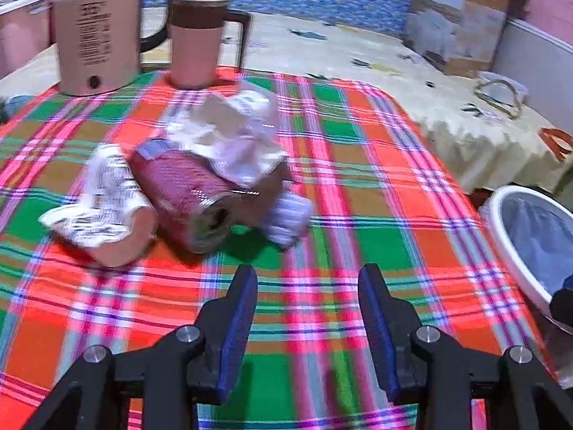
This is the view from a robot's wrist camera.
Input: To pass between the pink mug and the pale wad without going around either, which side of the pink mug should the fingers skim past, left or right?
Output: right
Input: If the pink mug were pushed a little toward the right edge of the frame, would it get farther from the centre?
Output: no
Input: Moving the crumpled printed paper cup which way, left or right, would make it less off-centre in the picture?
Output: right
Input: Measuring sideways from the crumpled printed paper cup, which edge of the frame, right or left, could a ruler reach only in the longest distance?
Output: right
Input: If a depth map placed the pink mug at the distance where the pale wad really is, would the mapped distance for the pink mug be too high or too low?
Output: too low
